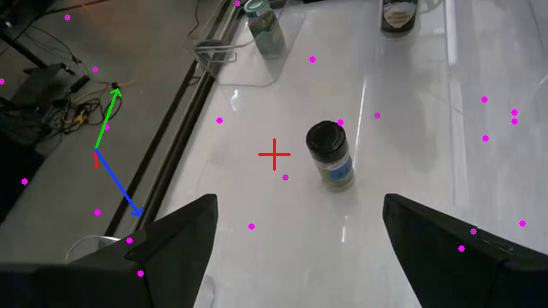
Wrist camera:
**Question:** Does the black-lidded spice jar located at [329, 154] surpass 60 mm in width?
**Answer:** no

